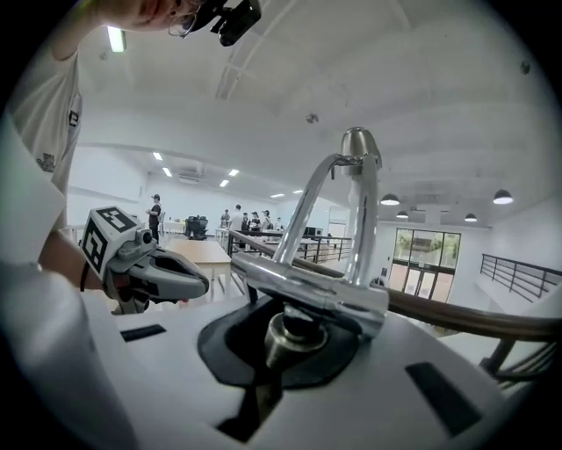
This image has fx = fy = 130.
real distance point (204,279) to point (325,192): 13.9 feet.
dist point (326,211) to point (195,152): 16.8 feet.
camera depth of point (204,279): 0.5 feet.
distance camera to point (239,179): 20.1 feet.
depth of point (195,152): 6.2 feet.
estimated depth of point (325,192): 13.1 feet.
